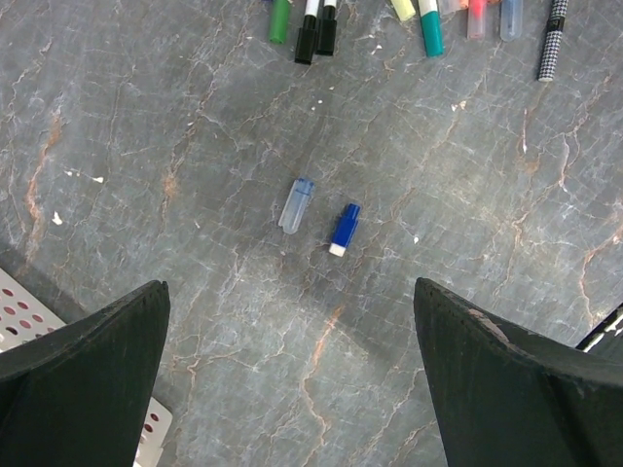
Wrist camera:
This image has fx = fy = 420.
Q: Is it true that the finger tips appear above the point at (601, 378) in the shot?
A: Yes.
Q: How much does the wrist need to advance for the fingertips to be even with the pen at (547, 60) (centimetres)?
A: The pen at (547, 60): 22.3 centimetres.
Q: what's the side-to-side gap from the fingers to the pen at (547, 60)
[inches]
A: 7.7 inches to the right, roughly.
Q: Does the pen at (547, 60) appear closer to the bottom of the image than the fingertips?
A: No.
